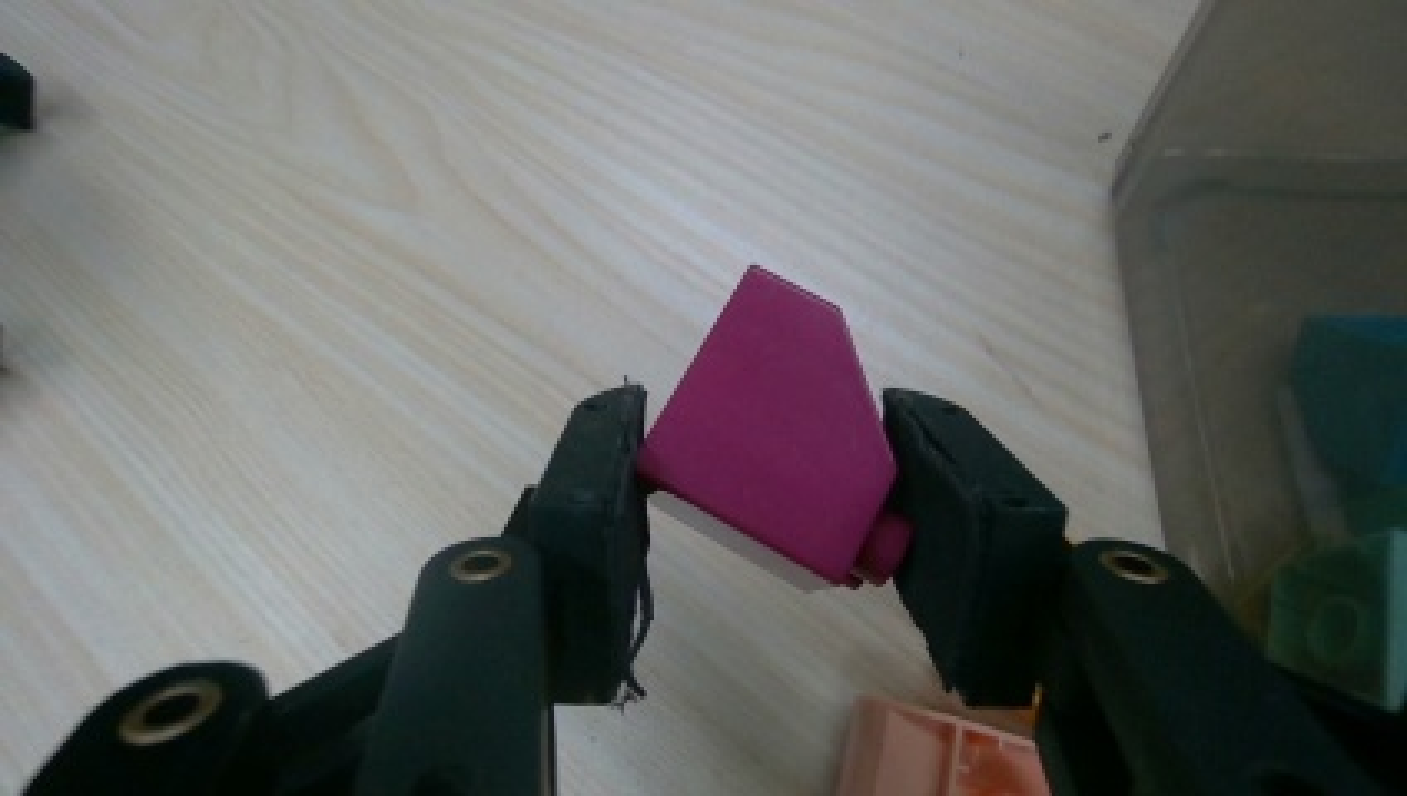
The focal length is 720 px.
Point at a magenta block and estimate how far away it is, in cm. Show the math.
Location: (768, 426)
Endpoints: (687, 371), (890, 489)
Size in the image = √((890 - 687)² + (489 - 371)²) = 235 px
Physical size ≈ 2.9 cm
Depth = focal length · physical size / size in the image = 720 · 2.9 / 235 = 8.9 cm
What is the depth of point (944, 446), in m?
0.083
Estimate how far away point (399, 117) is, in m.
0.225
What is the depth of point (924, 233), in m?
0.198
